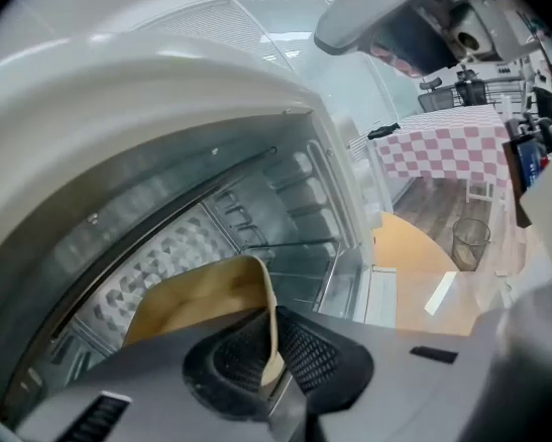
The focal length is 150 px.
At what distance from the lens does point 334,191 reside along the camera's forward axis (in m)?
0.159

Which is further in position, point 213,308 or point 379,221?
point 379,221

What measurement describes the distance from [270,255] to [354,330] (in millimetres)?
231

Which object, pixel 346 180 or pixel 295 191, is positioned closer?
pixel 346 180

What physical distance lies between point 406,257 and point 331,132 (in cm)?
22.8

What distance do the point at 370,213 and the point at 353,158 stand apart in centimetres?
7.5

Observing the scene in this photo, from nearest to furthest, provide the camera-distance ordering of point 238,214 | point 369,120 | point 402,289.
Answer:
1. point 402,289
2. point 238,214
3. point 369,120

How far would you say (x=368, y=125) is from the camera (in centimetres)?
114.0

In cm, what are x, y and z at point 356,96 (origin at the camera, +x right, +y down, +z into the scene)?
(71.1, -109.4, 103.8)

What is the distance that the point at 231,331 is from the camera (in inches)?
2.63

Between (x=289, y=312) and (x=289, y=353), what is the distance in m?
0.031

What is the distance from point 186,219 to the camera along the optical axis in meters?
0.244

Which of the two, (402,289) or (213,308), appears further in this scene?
(402,289)

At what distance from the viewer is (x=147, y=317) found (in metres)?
0.128

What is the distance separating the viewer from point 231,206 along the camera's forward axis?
0.835ft

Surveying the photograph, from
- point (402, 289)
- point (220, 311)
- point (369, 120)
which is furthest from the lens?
point (369, 120)

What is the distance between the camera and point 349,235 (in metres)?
0.184

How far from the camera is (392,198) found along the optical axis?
1.403 m

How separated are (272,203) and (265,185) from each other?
2.8 centimetres

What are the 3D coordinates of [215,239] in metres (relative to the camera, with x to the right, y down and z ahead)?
(-0.118, 0.036, 0.282)

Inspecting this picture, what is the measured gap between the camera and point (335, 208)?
0.170m

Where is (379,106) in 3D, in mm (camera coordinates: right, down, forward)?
(1046, -1154, 1158)

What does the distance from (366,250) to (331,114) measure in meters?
0.173
